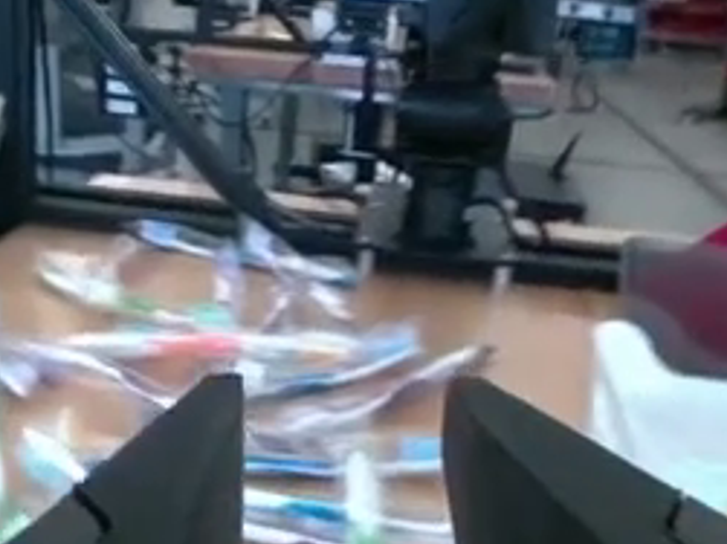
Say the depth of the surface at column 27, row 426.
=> 46.5 cm
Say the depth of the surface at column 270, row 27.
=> 210.9 cm
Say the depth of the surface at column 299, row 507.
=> 42.5 cm
